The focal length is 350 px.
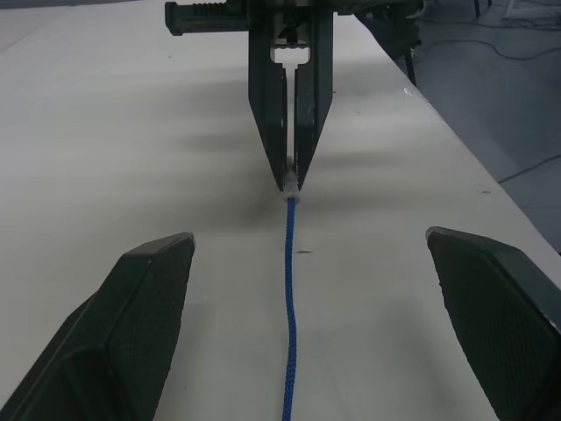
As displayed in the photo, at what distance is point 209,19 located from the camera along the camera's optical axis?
0.510 feet

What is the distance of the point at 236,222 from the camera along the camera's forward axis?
15.5cm

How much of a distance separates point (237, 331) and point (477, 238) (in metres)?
0.08

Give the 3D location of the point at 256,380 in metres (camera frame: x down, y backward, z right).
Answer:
(0.053, -0.107, -0.007)

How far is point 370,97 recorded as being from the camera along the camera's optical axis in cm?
24.5

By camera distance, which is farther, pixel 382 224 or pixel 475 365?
pixel 382 224

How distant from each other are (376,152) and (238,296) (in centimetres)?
11.6

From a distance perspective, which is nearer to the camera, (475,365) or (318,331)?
(475,365)

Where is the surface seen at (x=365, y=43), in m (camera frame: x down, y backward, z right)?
(-0.158, -0.326, 0.081)

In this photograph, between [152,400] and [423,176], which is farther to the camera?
[423,176]

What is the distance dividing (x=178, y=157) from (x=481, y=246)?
16.5 cm

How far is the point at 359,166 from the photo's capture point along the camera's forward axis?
184 mm

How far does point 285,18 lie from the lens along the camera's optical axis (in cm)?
14.5

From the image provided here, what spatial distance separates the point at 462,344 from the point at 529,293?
0.03 metres

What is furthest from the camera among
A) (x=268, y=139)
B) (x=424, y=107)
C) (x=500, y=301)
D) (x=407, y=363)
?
(x=424, y=107)

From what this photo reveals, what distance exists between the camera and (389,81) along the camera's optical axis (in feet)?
0.87

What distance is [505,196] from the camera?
6.50 inches

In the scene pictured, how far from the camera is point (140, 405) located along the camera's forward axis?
0.06 meters

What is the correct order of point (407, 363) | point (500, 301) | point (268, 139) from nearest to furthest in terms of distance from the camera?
point (500, 301) → point (407, 363) → point (268, 139)

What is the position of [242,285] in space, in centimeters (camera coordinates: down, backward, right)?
(2.9, -13.1, -1.4)

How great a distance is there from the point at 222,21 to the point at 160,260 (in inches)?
4.87

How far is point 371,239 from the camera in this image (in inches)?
5.73

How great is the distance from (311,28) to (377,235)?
0.296 feet
